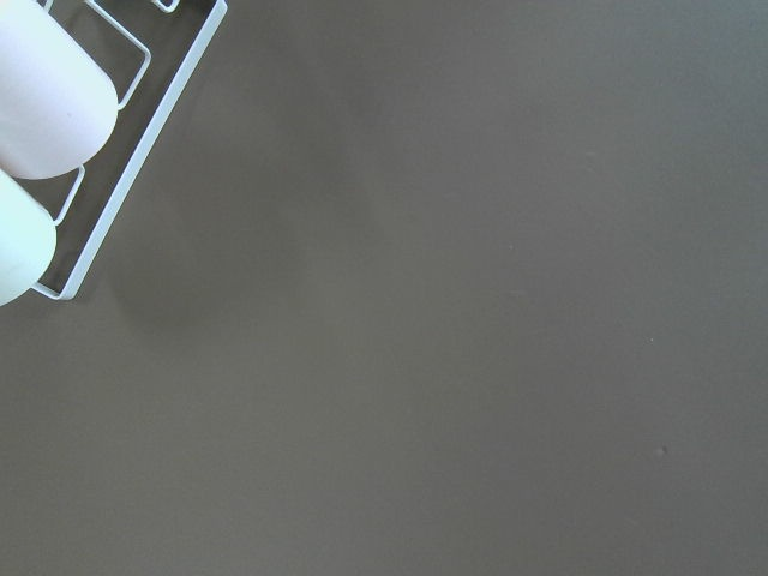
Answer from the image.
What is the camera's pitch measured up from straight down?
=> around 3 degrees
